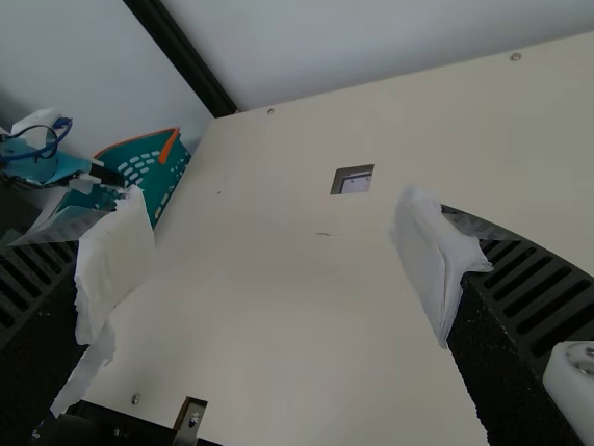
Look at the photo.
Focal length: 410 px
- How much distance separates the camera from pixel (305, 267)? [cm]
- 55.2 centimetres
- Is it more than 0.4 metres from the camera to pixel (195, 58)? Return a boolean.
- true
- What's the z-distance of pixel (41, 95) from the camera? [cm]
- 110.5 centimetres
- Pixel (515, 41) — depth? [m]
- 0.626 metres
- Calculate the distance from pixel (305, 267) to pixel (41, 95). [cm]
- 99.3 centimetres
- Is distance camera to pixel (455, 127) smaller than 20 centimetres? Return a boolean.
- false
